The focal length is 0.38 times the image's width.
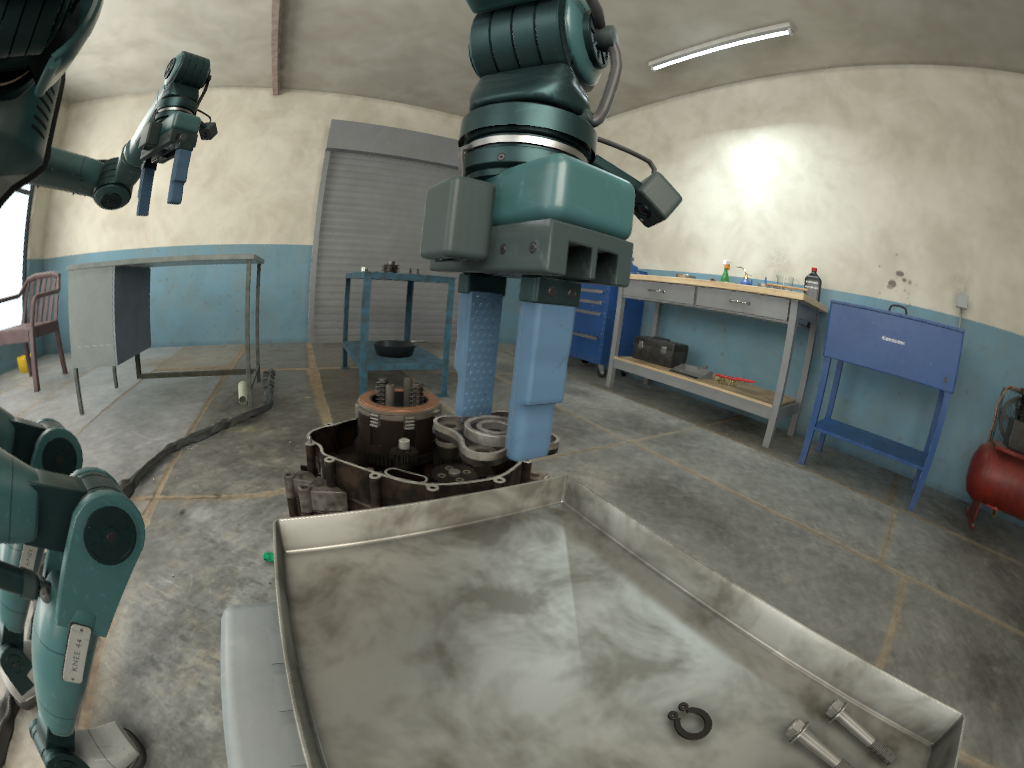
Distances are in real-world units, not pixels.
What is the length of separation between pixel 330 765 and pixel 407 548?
13.7 centimetres

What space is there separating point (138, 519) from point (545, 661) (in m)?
0.473

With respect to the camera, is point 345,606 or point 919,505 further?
point 919,505

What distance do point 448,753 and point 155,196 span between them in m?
4.589

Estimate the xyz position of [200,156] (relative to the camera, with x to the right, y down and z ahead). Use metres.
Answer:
(-3.050, -2.227, 2.542)

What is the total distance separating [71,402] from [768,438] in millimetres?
4074

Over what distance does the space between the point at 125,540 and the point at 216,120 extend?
4.355 metres

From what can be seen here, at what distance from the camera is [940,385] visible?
100.2 cm

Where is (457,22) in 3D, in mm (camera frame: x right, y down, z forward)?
(-398, -2641, 2003)

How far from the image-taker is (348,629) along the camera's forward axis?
14.4cm

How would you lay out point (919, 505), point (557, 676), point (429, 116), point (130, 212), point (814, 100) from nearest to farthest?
point (557, 676) < point (919, 505) < point (814, 100) < point (130, 212) < point (429, 116)

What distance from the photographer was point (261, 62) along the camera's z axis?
216.5 centimetres

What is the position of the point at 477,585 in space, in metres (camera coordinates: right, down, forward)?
(-0.018, 0.106, 0.188)

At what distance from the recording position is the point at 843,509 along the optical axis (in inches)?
46.81

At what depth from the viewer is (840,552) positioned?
35.91 inches

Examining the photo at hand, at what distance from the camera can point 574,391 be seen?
2.763 metres

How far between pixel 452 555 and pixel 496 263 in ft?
0.525

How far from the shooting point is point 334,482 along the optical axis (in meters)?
0.406

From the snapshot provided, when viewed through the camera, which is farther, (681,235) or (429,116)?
(429,116)

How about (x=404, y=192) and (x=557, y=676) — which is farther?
(x=404, y=192)

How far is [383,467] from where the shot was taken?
48.7cm

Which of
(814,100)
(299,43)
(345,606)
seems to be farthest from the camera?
(299,43)

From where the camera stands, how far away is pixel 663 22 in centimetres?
171.0
